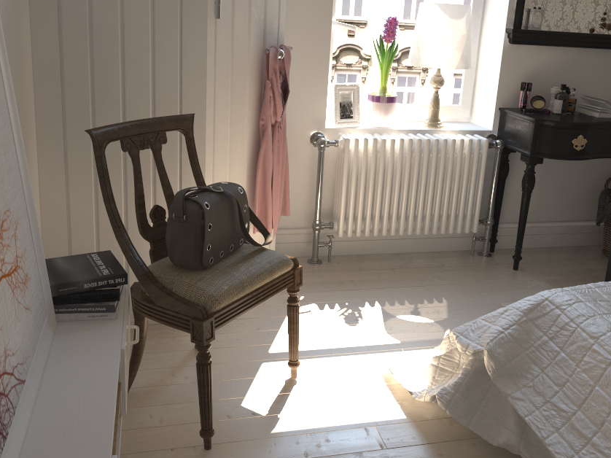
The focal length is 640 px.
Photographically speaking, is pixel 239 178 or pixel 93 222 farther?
pixel 239 178

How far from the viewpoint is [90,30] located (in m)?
2.27

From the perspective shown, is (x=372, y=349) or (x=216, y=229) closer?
(x=216, y=229)

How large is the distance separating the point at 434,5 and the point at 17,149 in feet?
7.60

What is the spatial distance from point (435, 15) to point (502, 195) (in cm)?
106

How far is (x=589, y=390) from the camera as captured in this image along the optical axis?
5.51 ft

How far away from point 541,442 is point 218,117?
1599 mm

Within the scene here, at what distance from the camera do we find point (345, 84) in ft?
10.7

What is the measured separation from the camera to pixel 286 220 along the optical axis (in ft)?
11.1

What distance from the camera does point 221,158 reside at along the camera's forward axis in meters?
2.60

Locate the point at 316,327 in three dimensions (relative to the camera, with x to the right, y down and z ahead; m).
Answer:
(0.05, 0.41, 2.72)

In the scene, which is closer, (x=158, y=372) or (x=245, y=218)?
(x=245, y=218)

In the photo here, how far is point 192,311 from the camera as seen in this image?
1.85 m

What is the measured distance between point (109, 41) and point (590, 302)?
1.82 meters

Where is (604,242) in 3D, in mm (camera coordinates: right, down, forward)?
(1738, 78, 3706)

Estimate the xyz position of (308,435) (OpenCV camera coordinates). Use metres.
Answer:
(0.01, 0.64, 2.06)

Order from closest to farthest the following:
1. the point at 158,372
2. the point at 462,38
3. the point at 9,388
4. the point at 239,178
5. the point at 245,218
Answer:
the point at 9,388 → the point at 245,218 → the point at 158,372 → the point at 239,178 → the point at 462,38

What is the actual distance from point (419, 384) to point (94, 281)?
1138mm

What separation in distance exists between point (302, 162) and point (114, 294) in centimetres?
169

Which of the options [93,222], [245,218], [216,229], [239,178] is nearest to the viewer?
[216,229]

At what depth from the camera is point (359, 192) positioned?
3.25 meters

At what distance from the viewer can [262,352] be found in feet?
8.23

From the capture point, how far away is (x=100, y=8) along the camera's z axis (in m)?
2.25
